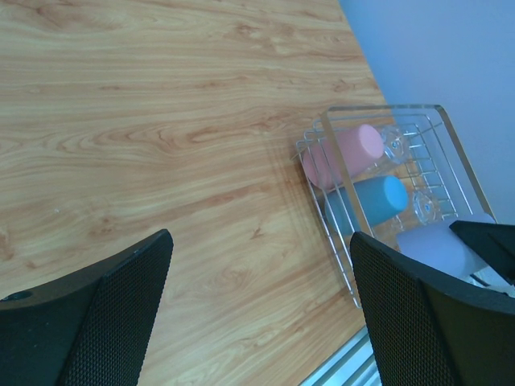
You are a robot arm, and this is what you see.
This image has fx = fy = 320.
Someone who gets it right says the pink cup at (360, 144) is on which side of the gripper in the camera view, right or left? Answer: right
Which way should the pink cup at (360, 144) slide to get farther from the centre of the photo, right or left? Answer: right
